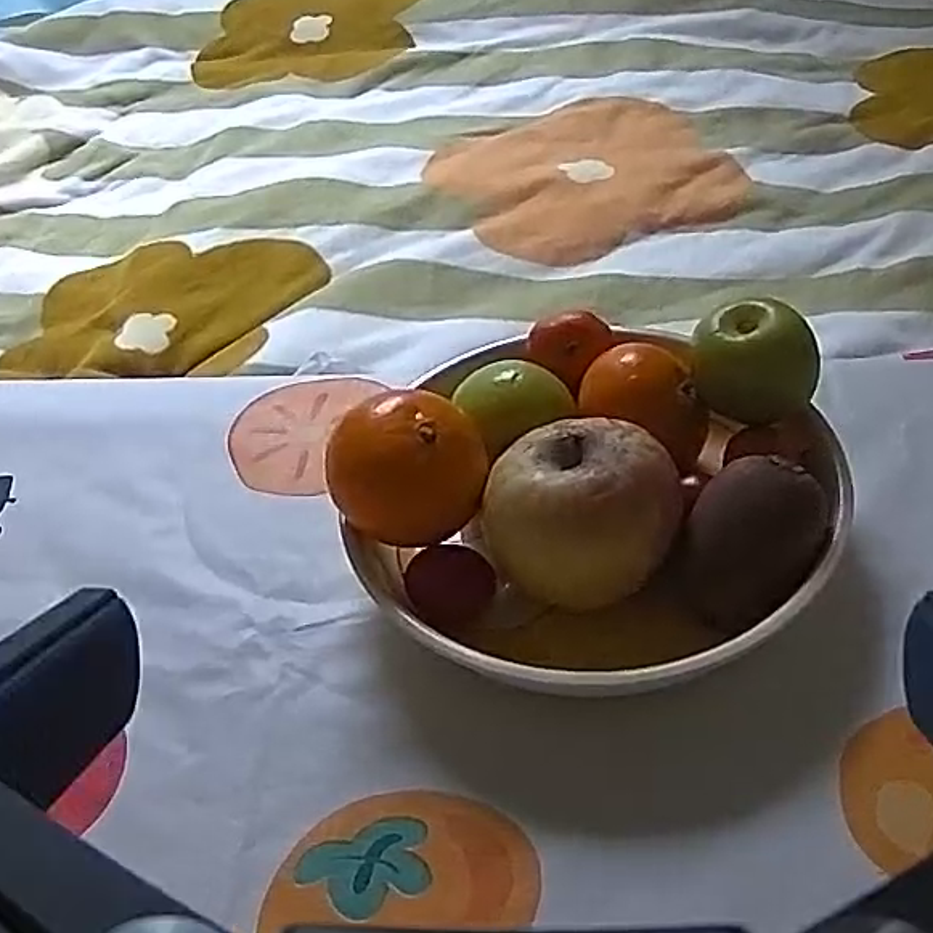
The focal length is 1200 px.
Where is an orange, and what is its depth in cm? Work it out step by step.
Position in the image: (410, 469)
Edges: (326, 443), (481, 491)
Size in the image = sqrt((481 - 326)^2 + (491 - 443)^2) = 162 px
True size ≈ 6.1 cm
Depth = focal length * true size / size in the image = 1200 * 6.1 / 162 = 45.2 cm
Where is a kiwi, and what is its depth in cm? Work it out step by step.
Position in the image: (758, 521)
Edges: (704, 484), (801, 581)
Size in the image = sqrt((801 - 704)^2 + (581 - 484)^2) = 137 px
True size ≈ 5.2 cm
Depth = focal length * true size / size in the image = 1200 * 5.2 / 137 = 45.5 cm
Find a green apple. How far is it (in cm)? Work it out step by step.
Position in the image: (758, 360)
Edges: (691, 362), (819, 362)
Size in the image = 819 - 691 = 128 px
True size ≈ 5.2 cm
Depth = focal length * true size / size in the image = 1200 * 5.2 / 128 = 48.8 cm
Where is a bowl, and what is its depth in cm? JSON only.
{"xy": [594, 665], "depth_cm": 42.5}
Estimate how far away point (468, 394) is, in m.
0.495
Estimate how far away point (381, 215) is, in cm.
104.3
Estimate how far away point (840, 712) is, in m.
0.409
